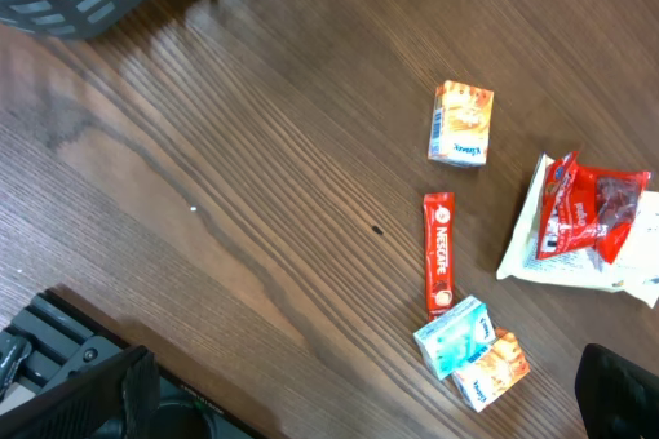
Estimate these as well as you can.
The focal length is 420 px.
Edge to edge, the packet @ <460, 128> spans 0.054 metres.
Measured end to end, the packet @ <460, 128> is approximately 0.077 metres.
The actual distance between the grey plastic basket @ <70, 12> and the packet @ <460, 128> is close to 0.313 metres.
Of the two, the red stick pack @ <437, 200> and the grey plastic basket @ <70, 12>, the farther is the red stick pack.
